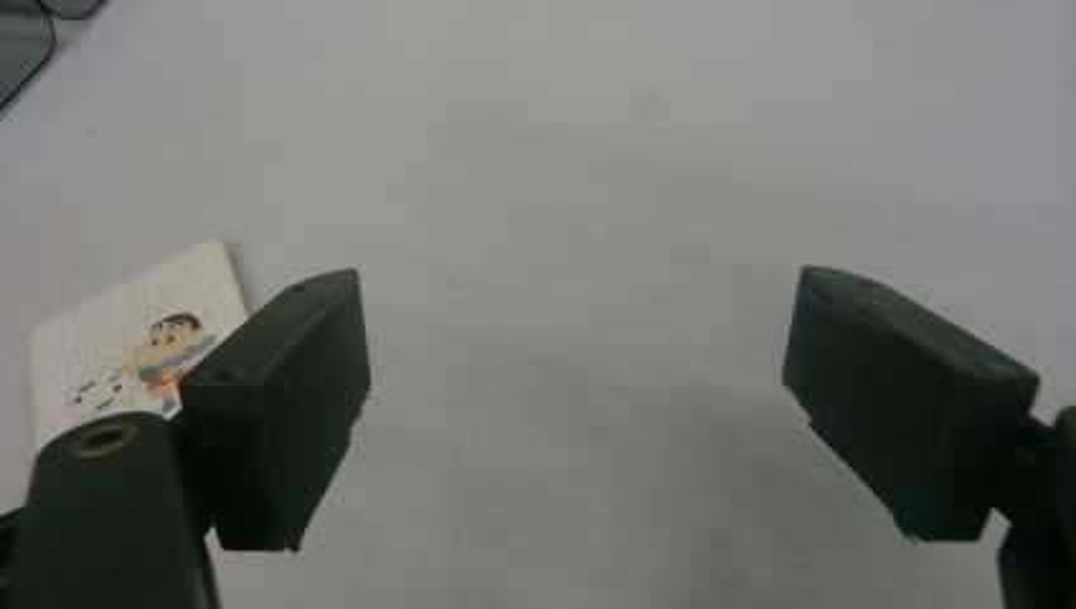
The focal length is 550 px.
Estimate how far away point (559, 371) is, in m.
0.13
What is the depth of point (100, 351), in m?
0.14
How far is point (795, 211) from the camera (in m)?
0.14
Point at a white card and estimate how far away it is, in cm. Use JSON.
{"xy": [135, 346], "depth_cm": 14.1}
